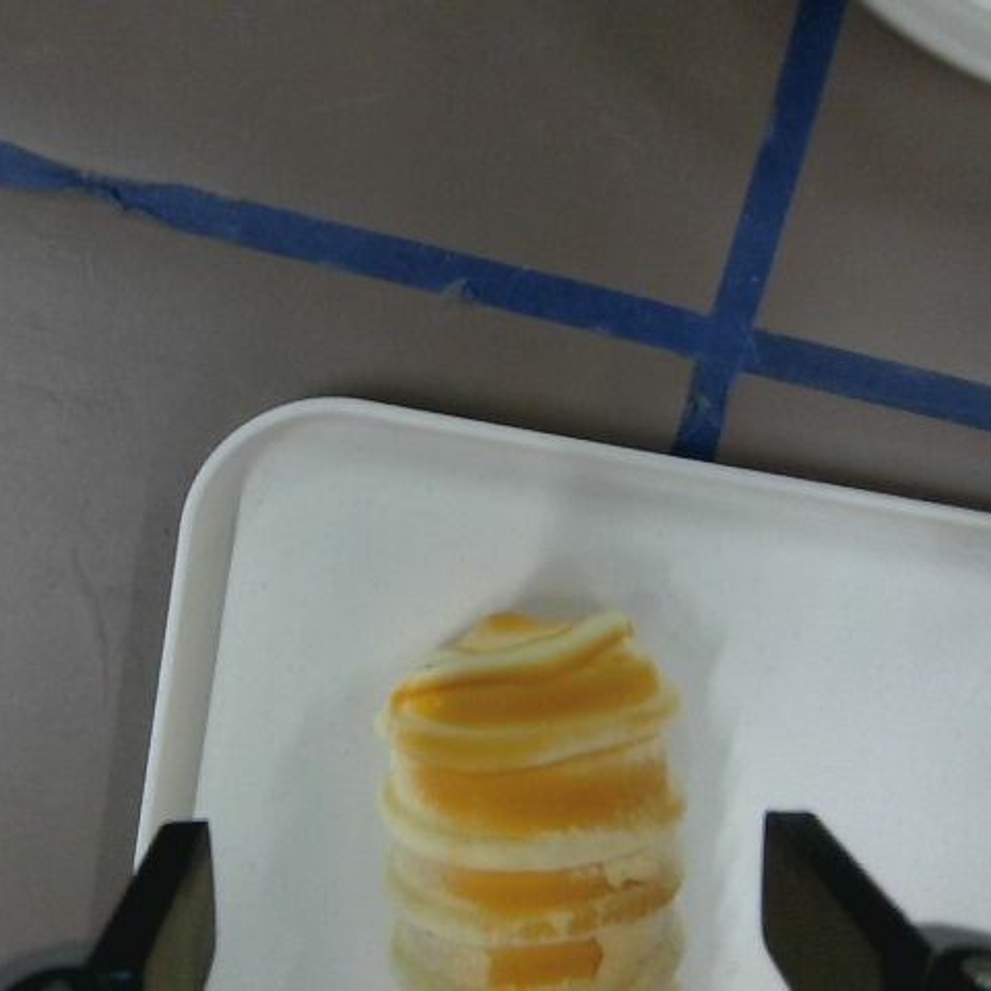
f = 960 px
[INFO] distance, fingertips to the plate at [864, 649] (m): 0.119
